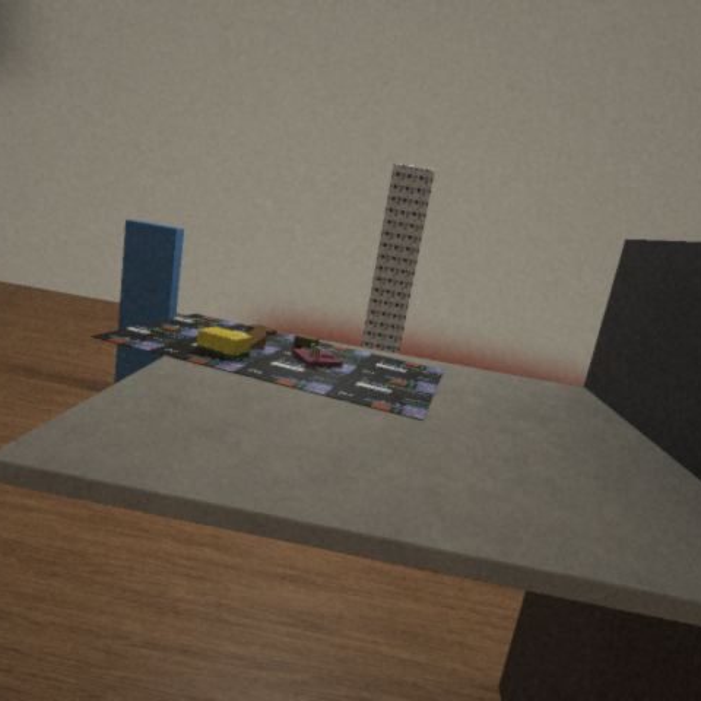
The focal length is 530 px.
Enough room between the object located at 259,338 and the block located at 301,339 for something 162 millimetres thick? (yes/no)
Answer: no
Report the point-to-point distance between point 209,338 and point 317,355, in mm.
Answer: approx. 228 millimetres
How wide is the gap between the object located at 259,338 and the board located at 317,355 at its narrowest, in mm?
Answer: approx. 61 millimetres
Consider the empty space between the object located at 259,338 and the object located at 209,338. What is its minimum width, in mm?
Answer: approx. 41 millimetres
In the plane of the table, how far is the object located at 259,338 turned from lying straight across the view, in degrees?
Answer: approx. 76°
